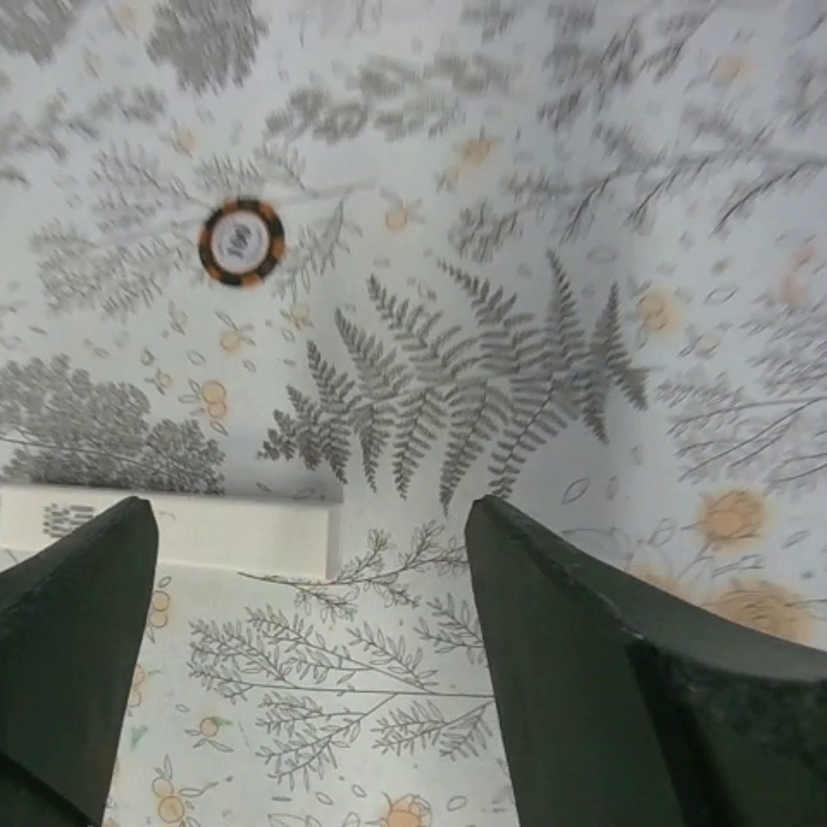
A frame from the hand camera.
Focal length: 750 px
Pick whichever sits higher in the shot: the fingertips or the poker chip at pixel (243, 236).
The poker chip at pixel (243, 236)

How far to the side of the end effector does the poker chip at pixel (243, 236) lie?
Left 0.030 metres

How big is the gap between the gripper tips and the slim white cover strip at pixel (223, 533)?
~0.162 metres

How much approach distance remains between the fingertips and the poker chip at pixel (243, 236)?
~0.191 metres

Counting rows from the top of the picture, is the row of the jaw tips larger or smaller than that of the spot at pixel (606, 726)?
Smaller

